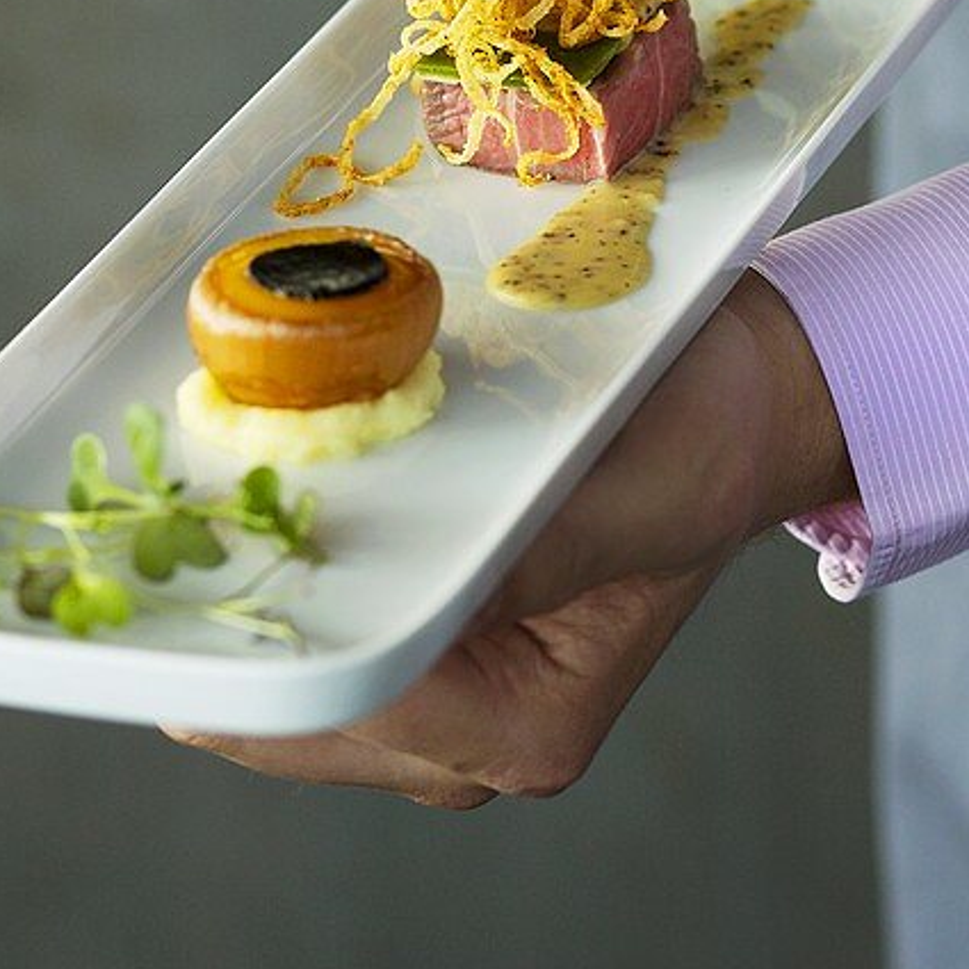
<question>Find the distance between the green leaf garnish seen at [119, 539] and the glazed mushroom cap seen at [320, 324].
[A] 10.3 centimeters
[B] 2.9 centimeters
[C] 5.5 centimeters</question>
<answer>[C]</answer>
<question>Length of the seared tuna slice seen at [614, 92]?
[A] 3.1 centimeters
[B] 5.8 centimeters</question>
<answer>[B]</answer>
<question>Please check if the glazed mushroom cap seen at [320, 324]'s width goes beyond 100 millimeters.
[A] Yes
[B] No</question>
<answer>[B]</answer>
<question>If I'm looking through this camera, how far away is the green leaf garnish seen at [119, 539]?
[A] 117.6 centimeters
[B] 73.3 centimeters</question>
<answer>[B]</answer>
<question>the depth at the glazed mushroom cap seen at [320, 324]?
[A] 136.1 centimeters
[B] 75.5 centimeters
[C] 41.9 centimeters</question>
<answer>[B]</answer>
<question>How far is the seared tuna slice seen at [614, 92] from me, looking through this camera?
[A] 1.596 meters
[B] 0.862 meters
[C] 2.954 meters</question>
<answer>[B]</answer>
